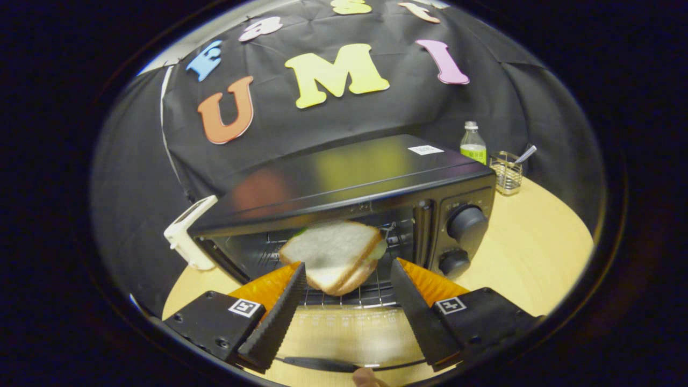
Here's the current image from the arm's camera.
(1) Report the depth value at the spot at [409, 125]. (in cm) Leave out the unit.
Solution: 52.3
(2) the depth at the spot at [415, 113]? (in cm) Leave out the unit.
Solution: 50.5
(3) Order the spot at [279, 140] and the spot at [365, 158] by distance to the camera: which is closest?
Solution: spot at [365, 158]
